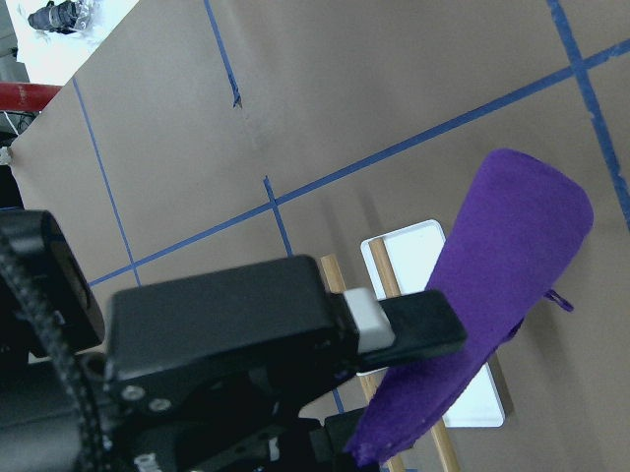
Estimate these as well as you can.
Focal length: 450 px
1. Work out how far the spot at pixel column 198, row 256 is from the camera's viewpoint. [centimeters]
Measured from the camera, the spot at pixel column 198, row 256 is 78.5 cm away.
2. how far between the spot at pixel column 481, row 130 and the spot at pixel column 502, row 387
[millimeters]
The distance from the spot at pixel column 481, row 130 to the spot at pixel column 502, row 387 is 284 mm.
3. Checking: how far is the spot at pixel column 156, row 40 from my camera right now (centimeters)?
From the lens, the spot at pixel column 156, row 40 is about 75.0 cm away.
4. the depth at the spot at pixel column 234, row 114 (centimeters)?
In this image, the depth of the spot at pixel column 234, row 114 is roughly 67.4 cm.
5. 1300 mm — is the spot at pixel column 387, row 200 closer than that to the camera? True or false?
true
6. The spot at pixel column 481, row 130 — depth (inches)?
In this image, the depth of the spot at pixel column 481, row 130 is roughly 18.6 in.
